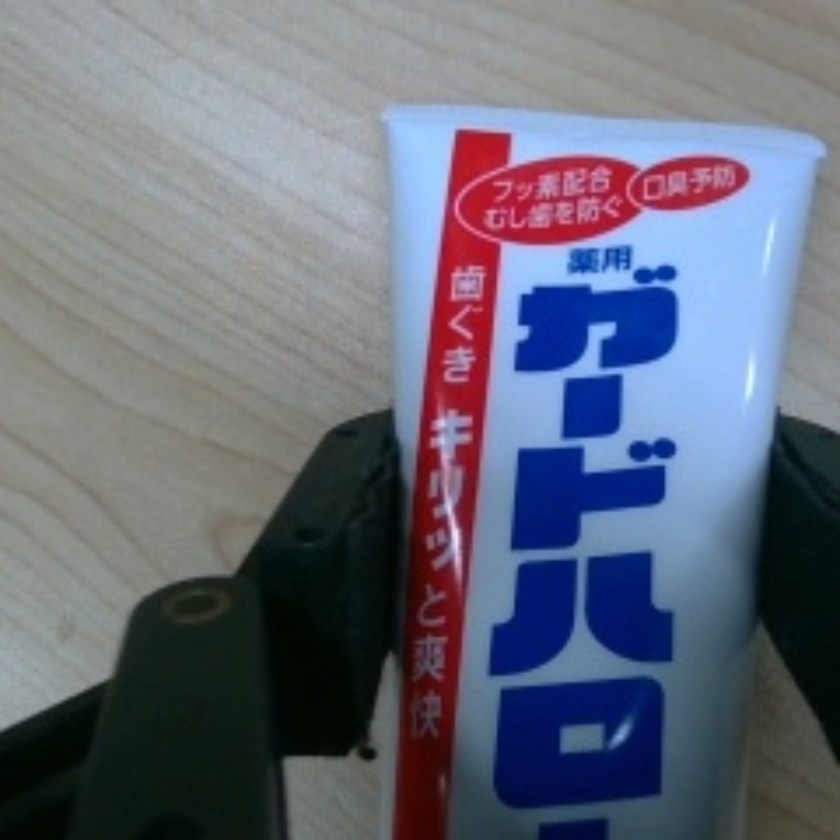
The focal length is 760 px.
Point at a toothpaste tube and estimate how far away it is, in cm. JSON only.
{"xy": [600, 236], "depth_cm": 9.8}
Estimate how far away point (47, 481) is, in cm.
11.5
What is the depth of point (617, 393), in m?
0.083
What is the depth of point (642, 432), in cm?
8.9
